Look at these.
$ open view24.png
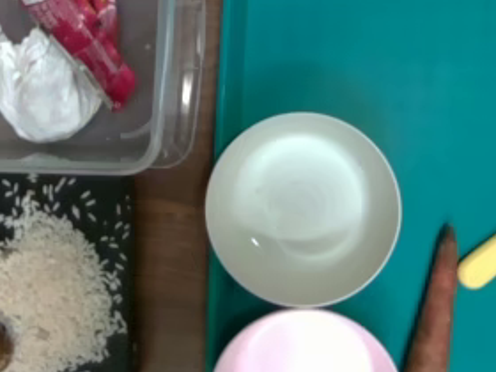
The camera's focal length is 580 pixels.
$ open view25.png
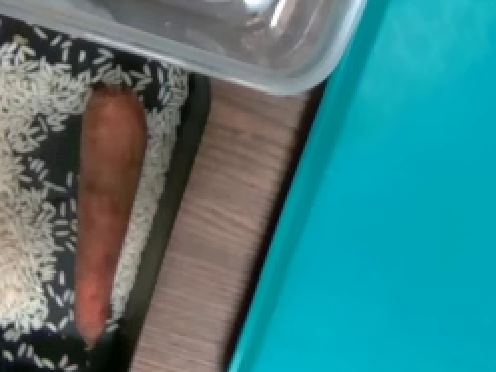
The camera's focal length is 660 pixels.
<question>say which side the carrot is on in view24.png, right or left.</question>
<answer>right</answer>
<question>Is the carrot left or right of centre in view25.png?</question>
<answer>left</answer>
